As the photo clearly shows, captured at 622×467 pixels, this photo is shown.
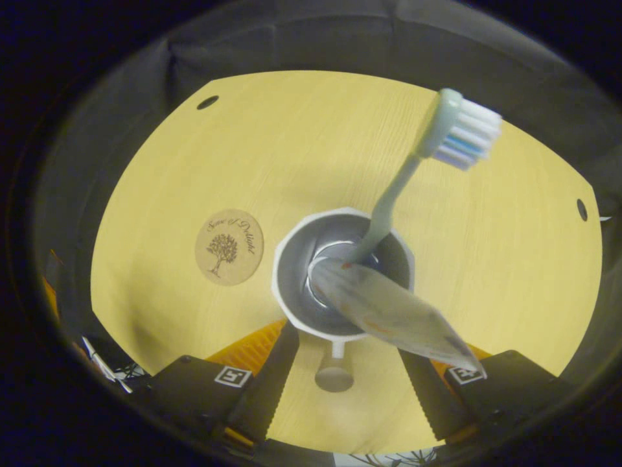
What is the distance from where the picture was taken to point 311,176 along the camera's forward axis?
0.700ft

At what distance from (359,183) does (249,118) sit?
0.204m

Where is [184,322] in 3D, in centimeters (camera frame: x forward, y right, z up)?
(18.9, -14.9, -10.7)

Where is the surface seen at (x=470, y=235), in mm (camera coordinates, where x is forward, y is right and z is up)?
(171, 157, 2)

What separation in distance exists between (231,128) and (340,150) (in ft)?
0.554

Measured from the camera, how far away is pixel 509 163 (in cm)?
18.7

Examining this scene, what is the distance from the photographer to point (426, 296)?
0.164 meters

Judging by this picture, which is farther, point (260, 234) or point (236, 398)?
point (260, 234)

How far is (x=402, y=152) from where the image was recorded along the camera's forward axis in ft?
0.687

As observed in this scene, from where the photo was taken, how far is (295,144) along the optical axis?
0.229 metres

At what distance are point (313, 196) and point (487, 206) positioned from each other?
193 millimetres

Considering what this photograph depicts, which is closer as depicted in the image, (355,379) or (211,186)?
(355,379)

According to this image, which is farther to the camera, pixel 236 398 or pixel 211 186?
pixel 211 186

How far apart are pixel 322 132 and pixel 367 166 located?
77 millimetres

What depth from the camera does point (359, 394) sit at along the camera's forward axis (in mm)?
144

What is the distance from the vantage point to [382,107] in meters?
0.236

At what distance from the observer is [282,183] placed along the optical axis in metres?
0.215
